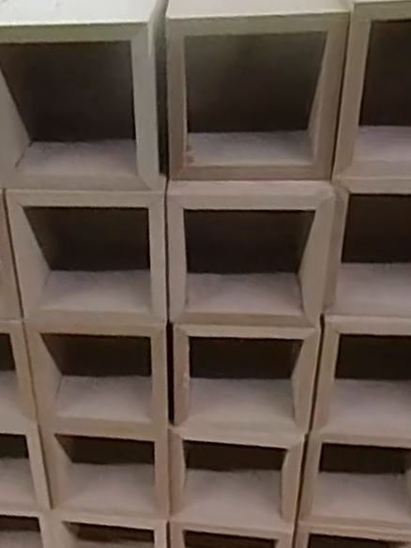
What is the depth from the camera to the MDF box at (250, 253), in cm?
30.1
